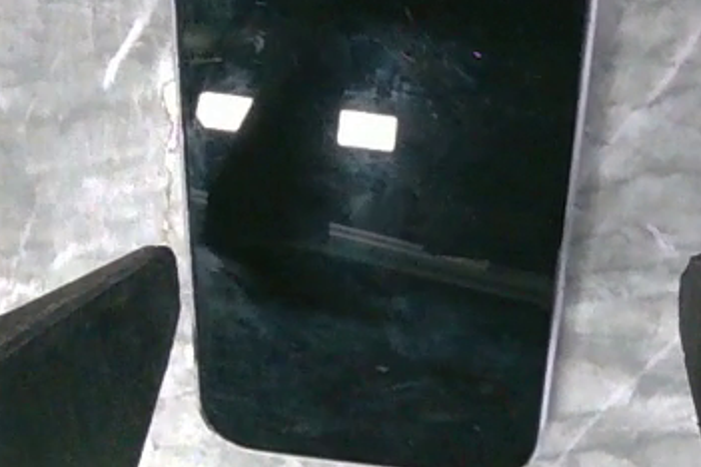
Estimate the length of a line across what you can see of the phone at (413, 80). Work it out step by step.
True size ≈ 7.0 cm
Endpoints: (180, 80), (584, 80)
Apparent size = 584 − 180 = 404 px
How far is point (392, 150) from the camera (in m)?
0.153
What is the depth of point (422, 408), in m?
0.171
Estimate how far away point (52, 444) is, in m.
0.105
